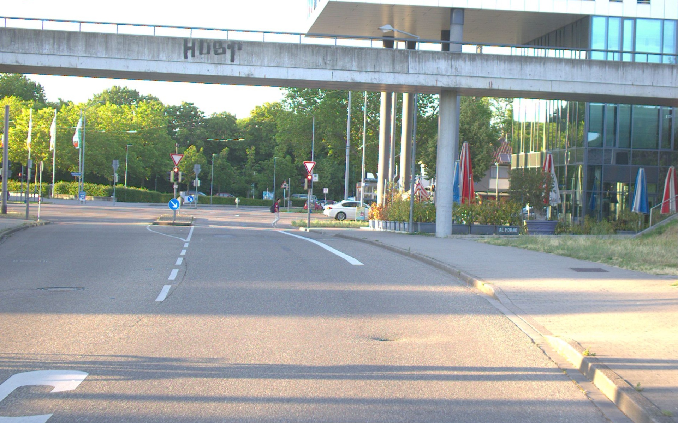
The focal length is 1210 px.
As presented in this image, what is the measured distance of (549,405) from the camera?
8.77 metres

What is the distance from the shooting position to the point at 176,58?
4304 cm

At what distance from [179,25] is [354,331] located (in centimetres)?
3124

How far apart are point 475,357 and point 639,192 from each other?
47.1m

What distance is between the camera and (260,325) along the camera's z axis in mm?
14035

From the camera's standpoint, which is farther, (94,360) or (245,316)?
(245,316)

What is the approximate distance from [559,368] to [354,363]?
183 cm

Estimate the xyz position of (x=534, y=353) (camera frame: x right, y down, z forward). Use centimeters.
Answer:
(191, 141, 1174)

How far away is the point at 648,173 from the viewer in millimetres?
56824

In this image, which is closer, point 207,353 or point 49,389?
point 49,389

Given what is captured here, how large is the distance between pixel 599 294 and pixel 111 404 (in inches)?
427

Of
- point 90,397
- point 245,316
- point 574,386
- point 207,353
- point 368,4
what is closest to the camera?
point 90,397

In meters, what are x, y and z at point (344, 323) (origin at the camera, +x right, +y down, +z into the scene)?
(0.09, 1.37, 14.35)

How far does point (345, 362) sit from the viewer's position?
35.9ft

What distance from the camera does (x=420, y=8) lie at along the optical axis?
56871 mm

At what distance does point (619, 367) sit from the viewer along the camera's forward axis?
10069mm

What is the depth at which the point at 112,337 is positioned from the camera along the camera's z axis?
12664mm

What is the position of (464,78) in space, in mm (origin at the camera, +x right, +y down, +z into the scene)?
(4666, -4674, 44087)

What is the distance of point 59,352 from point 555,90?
116 feet

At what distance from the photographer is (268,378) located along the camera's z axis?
32.6 ft

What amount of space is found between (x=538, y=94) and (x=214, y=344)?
36040 mm

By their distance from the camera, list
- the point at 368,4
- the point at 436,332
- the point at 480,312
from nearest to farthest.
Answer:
1. the point at 436,332
2. the point at 480,312
3. the point at 368,4

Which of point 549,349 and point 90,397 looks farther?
point 549,349
